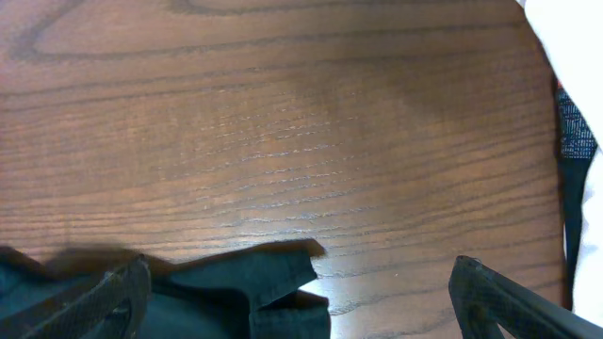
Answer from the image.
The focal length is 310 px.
> Is the dark cloth near column 227, row 299 left or right of the robot hand?
left
> I need the approach-axis distance from the fingertips to the dark cloth near column 227, row 299. Measure in cm. Digits only.
8
> On the wrist camera, does the arm need to shift up or down to be pointed dead at the dark cloth near column 227, row 299?
down
